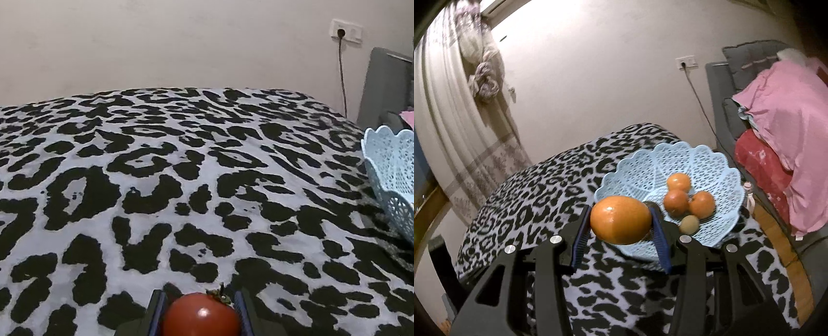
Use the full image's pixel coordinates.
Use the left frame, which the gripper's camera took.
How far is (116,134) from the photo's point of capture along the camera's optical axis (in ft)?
1.130

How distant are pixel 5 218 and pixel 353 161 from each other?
1.228ft

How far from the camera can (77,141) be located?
0.325 m

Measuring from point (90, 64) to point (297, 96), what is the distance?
2.793ft

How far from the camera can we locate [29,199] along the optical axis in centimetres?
22.7

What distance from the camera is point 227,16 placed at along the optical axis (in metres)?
1.074

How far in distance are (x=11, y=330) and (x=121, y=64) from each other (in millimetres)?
1103

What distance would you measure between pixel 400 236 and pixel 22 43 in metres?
1.286

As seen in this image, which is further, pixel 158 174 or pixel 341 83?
pixel 341 83

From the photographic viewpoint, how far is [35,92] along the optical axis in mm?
1052

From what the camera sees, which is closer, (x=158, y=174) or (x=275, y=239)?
(x=275, y=239)

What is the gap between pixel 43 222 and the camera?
8.15 inches

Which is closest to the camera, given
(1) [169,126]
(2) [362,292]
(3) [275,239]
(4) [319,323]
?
(4) [319,323]

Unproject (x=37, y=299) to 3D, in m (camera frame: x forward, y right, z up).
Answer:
(0.149, -0.106, -0.077)

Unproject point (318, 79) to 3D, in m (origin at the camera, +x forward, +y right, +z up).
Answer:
(1.259, 0.503, 0.422)

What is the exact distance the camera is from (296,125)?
41.5cm

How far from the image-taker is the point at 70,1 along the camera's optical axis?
922 millimetres
